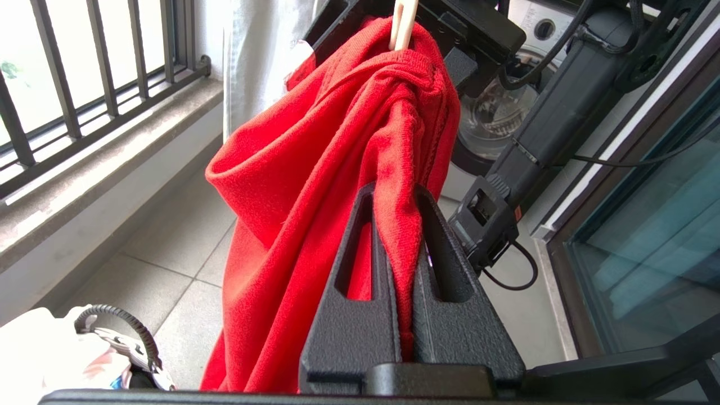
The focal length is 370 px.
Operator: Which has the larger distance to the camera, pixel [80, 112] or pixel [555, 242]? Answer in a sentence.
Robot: Between pixel [80, 112] and pixel [555, 242], the object deeper in the scene is pixel [555, 242].
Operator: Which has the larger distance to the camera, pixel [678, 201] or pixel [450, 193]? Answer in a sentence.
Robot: Between pixel [678, 201] and pixel [450, 193], the object deeper in the scene is pixel [450, 193].
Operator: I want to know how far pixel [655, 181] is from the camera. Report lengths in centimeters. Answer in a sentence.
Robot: Pixel [655, 181] has a depth from the camera of 129 cm.
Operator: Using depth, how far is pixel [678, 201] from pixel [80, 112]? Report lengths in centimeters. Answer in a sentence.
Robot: The real-world distance between pixel [678, 201] and pixel [80, 112] is approximately 182 cm.
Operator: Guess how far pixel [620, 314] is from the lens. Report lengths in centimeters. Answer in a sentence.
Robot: In camera coordinates, pixel [620, 314] has a depth of 126 cm.
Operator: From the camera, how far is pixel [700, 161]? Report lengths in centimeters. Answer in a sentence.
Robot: Measured from the camera, pixel [700, 161] is 115 cm away.
